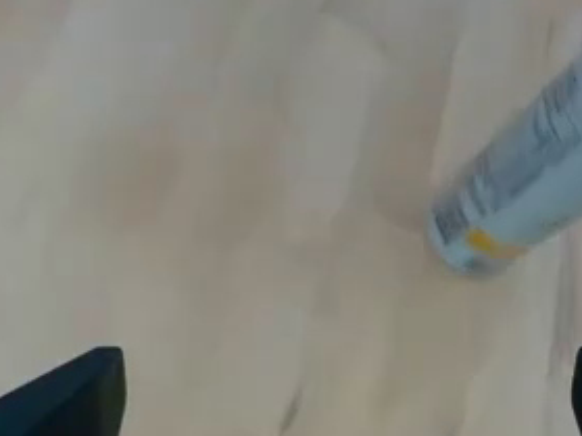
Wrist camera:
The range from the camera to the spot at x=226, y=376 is 33.4cm.
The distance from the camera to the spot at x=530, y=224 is 33.0cm.
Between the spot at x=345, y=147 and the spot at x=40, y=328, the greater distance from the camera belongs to the spot at x=345, y=147.
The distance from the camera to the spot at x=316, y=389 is 34.4cm.
